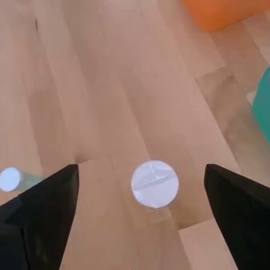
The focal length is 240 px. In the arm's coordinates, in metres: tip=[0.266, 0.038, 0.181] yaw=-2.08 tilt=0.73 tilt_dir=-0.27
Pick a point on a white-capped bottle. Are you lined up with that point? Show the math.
White-capped bottle: pixel (154, 183)
Where the gripper would land if lowered straight down: (160, 199)
Gap right in the picture ≈ -0.004 m
Gap up in the picture ≈ 0.015 m
Picture right, in the arm's axes = (cos(yaw), sin(yaw)) = (cos(-2.08), sin(-2.08)) = (-0.487, -0.873)
Picture up, in the arm's axes = (-sin(yaw), cos(yaw)) = (0.873, -0.487)
Move = gap right × picture right + gap up × picture up = -0.004 × (-0.487, -0.873) + 0.015 × (0.873, -0.487) = (0.015, -0.004) m
Goal = tip + move = (0.266, 0.038) + (0.015, -0.004) = (0.281, 0.034) m
Distance to move = √(0.015² + (-0.004)²) = 0.016 m
Lined up (within 0.02 m)? 0.016 < 0.02, so yes
